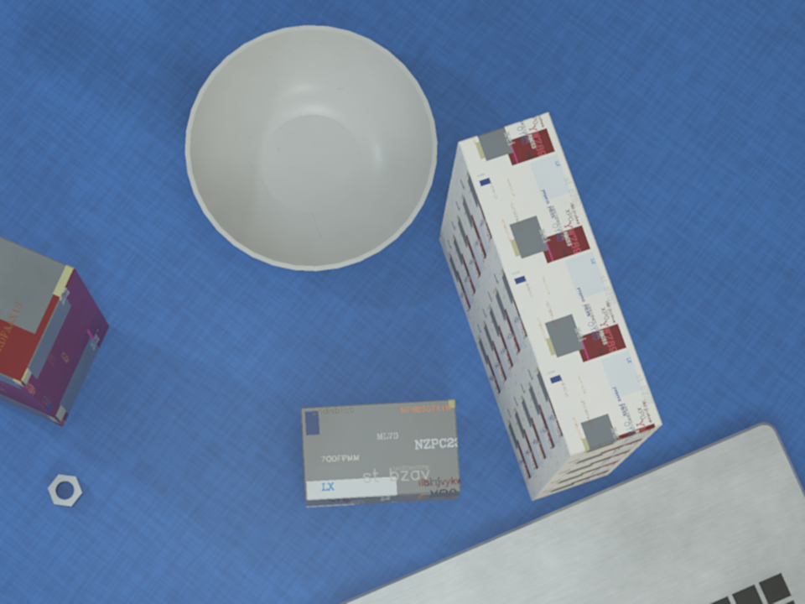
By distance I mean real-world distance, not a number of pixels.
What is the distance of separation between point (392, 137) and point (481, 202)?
0.28 m

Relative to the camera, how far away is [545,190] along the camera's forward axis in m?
1.31

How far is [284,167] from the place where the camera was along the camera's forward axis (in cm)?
158.4

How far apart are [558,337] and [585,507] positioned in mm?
272

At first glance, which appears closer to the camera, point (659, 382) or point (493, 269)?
point (493, 269)

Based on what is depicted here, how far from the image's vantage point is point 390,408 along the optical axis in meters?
1.51

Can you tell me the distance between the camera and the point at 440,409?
59.40 inches

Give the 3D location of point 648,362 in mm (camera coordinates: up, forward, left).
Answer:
(-40, 1572, -162)

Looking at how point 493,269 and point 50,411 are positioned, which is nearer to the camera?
point 493,269

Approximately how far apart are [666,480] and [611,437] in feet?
0.88

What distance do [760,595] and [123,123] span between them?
520mm

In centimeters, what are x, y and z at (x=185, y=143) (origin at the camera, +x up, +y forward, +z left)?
(10.2, 153.7, 14.0)

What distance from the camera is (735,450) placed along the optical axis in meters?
1.55

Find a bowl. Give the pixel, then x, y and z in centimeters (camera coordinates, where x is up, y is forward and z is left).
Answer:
(311,148), at (10.2, 158.7, 6.1)

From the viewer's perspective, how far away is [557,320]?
1.30 m

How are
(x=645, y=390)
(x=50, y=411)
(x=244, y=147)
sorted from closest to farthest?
(x=645, y=390) < (x=50, y=411) < (x=244, y=147)

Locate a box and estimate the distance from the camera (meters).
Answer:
(380,453), 1.503 meters

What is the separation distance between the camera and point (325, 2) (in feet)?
5.28

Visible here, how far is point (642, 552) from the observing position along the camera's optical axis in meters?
1.54
